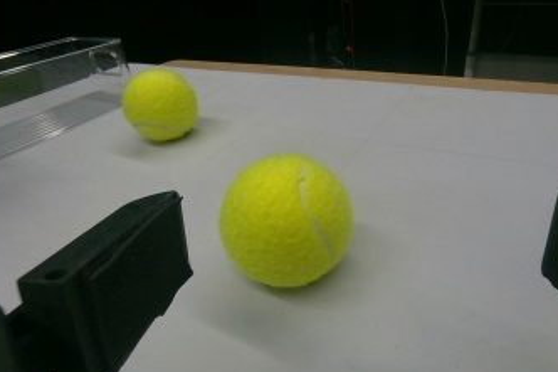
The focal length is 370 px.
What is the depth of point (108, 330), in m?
0.062
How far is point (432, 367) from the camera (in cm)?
15.4
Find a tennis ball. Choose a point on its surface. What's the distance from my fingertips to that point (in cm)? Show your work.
Where the fingertips would meet: pixel (362, 221), depth ≈ 11.2 cm
Tennis ball: pixel (286, 206), depth ≈ 15.7 cm
Ahead = object depth - fingertip depth = 15.7 - 11.2 = 4.5 cm
Right of the fingertips ≈ -2.9 cm
Down from the fingertips ≈ -0.3 cm
Straight-line distance = sqrt(ahead^2 + right^2 + down^2) = sqrt(4.5^2 + (-2.9)^2 + (-0.3)^2) = 5.4 cm
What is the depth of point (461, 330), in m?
0.168
